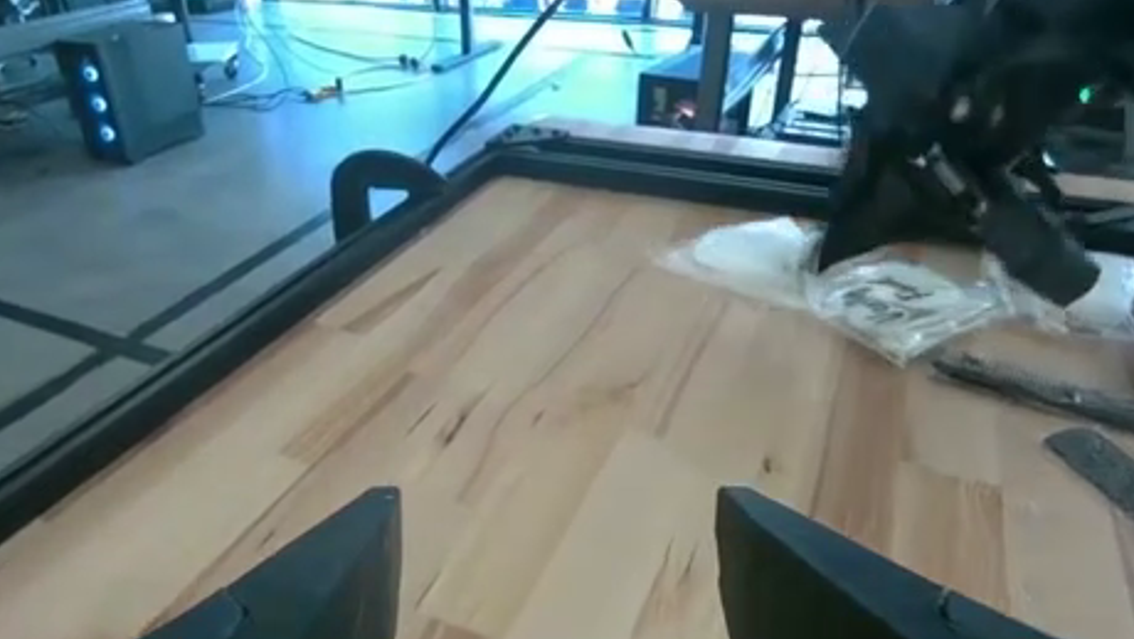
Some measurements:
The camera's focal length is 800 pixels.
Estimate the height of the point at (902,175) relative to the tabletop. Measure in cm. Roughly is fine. 12 cm.
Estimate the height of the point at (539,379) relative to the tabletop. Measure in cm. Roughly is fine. 0 cm.
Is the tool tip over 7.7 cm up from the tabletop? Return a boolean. True.
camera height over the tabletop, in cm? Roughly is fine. 26 cm.
